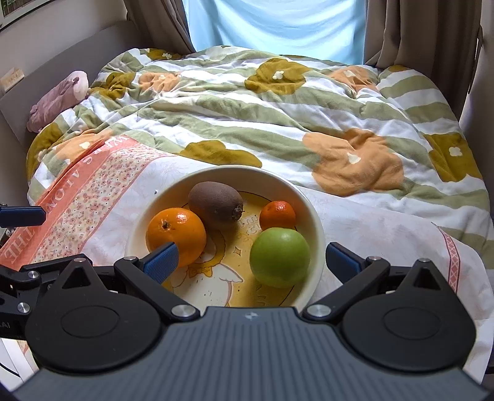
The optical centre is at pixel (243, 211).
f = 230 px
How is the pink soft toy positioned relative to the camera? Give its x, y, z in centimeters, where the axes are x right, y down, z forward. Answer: [-86.2, -47.5, 78.1]
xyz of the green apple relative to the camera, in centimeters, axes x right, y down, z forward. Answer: [2.4, 5.0, 17.7]
